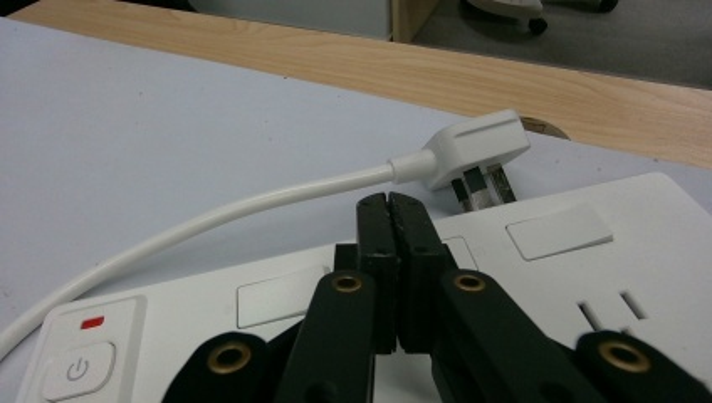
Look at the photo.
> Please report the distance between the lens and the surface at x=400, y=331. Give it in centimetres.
7.8
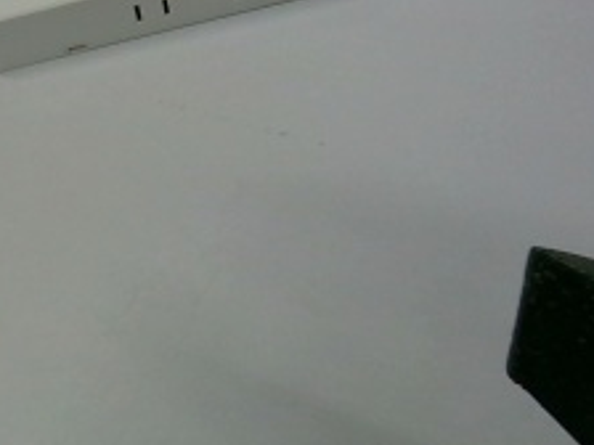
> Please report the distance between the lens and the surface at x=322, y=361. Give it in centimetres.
15.2
